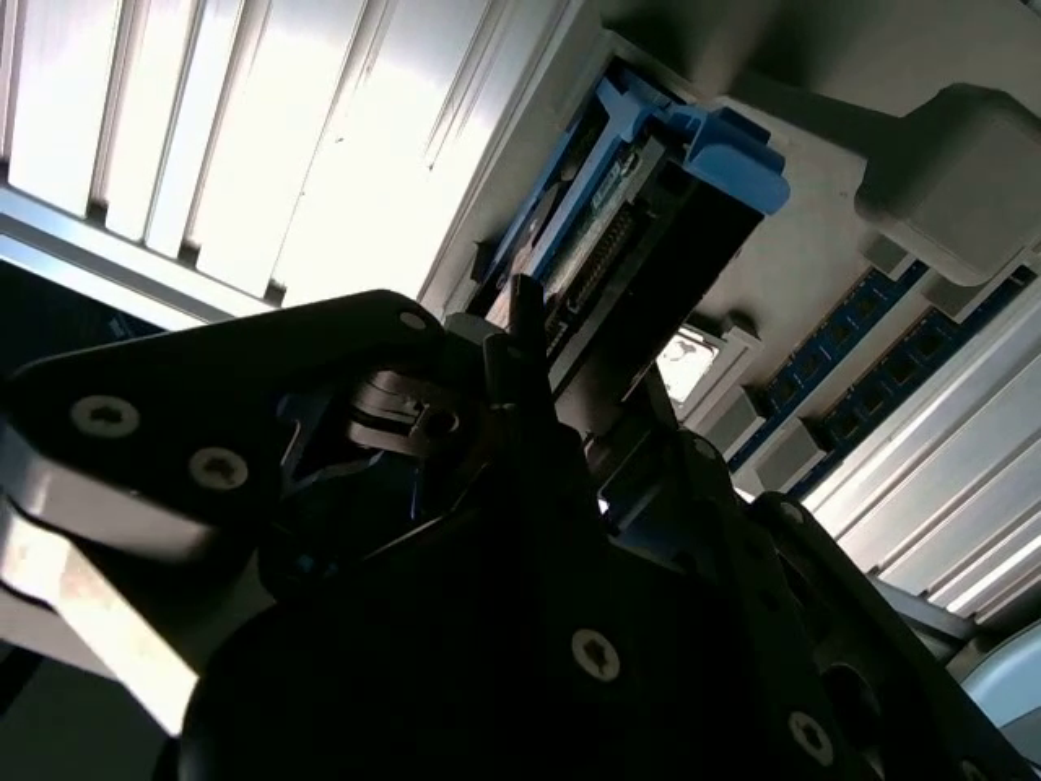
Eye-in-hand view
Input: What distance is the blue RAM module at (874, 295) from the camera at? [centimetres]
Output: 25.9
